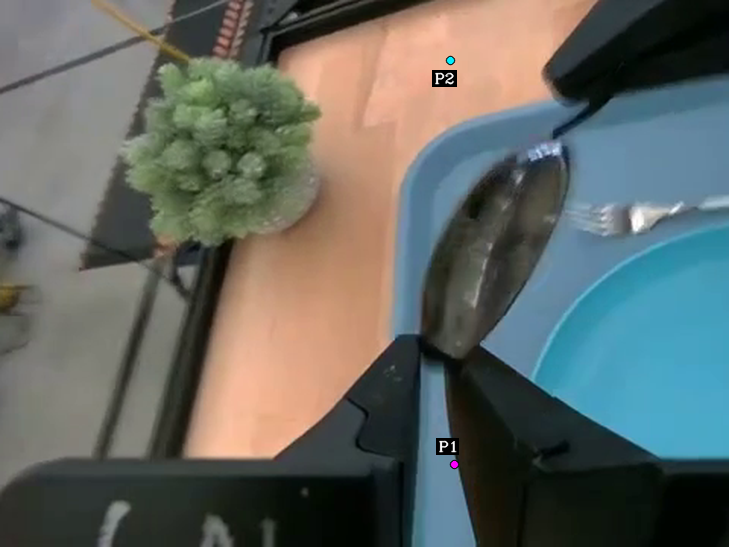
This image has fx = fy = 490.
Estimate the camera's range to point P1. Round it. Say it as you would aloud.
twenty-nine centimetres
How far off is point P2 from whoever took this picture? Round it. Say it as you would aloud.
forty-five centimetres
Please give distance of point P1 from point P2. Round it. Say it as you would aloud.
thirty-five centimetres
